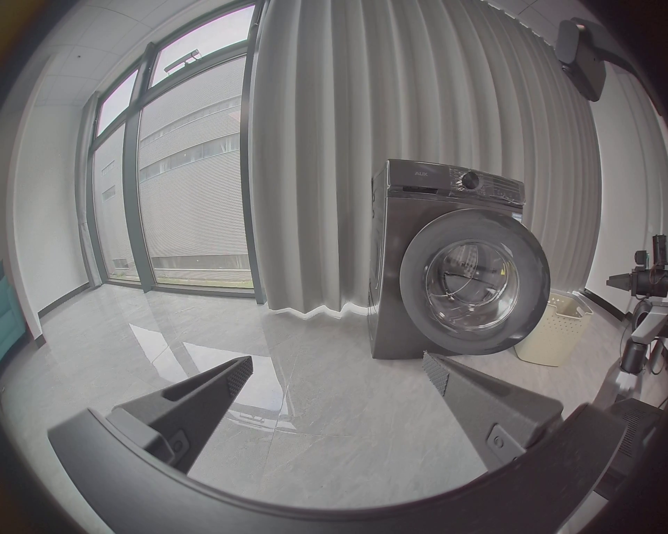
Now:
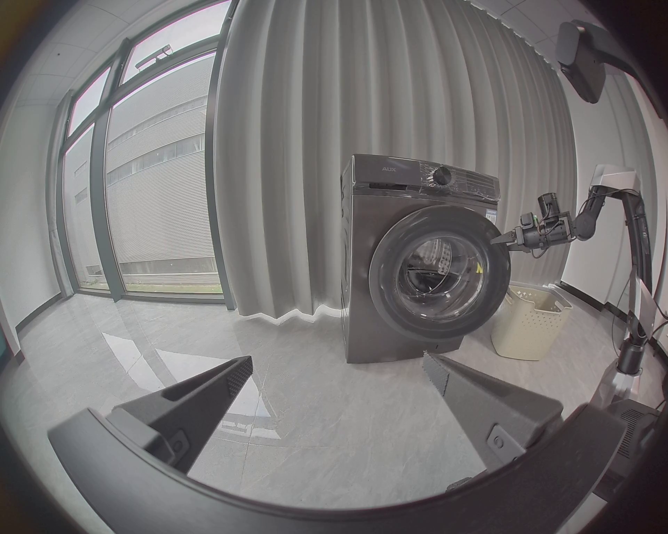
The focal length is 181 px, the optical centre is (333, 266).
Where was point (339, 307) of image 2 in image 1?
[365, 305]
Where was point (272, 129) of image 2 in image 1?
[306, 133]
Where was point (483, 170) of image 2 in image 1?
[509, 174]
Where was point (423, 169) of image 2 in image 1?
[453, 173]
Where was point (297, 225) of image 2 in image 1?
[329, 225]
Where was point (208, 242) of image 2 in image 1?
[237, 239]
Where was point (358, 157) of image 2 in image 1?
[393, 162]
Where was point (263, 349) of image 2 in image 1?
[291, 342]
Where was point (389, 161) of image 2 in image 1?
[420, 165]
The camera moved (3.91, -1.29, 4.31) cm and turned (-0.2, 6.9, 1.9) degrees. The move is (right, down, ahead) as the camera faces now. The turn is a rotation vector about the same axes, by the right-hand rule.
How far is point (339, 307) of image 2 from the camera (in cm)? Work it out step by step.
Match in image 1: (365, 305)
Lens distortion: small
Without the rotation = (365, 305) rotated by (0.2, -6.9, -1.9) degrees = (344, 303)
Disparity in x = 344 − 339 = 5 px, too small to triangulate
Depth by eye ≈ 113.3 cm
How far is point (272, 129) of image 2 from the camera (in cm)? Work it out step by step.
Match in image 1: (306, 133)
Lens distortion: too large to triangulate
Depth by eye ≈ 74.8 cm
